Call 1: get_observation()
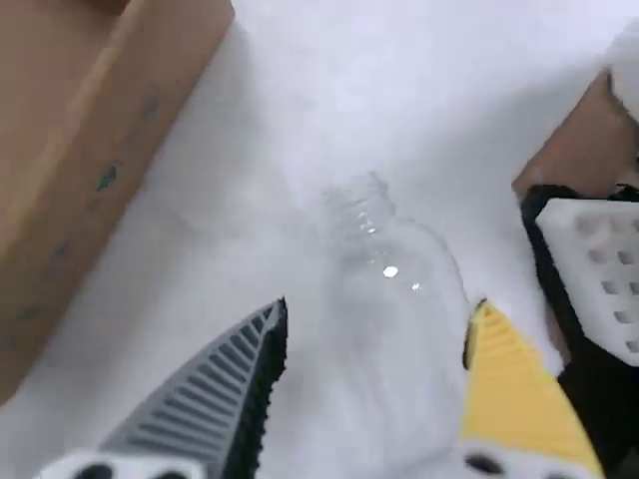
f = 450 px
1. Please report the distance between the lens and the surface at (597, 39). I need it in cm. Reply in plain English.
15.3cm, roughly.
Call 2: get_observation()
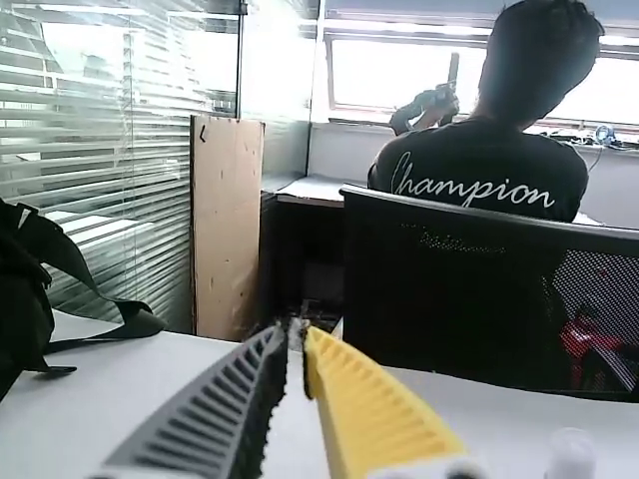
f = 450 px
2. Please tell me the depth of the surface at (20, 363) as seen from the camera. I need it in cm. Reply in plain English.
Somewhere near 36.9cm.
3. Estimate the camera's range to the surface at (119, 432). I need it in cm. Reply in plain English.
31.7cm or so.
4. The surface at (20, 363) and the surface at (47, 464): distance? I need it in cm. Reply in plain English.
~11.5cm
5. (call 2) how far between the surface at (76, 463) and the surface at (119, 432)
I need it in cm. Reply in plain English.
Just about 3.3cm.
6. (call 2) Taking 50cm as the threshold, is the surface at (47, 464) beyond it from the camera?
no
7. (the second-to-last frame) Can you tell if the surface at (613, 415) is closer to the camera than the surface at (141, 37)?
no
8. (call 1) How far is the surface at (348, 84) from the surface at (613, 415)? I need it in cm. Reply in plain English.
It's about 14.9cm.
